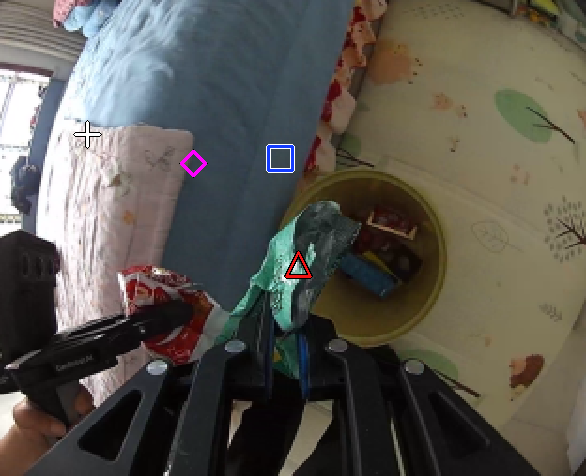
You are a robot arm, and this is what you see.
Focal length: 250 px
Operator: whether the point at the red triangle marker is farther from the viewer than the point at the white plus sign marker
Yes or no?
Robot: no
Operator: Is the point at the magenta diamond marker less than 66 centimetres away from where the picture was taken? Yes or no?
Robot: yes
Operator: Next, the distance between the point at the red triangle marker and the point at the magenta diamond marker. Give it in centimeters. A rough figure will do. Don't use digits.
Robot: twenty-four centimetres
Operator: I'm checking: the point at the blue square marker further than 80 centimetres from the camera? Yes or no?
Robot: no
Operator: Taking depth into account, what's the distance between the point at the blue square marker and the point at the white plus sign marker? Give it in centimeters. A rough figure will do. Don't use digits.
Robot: thirty-seven centimetres
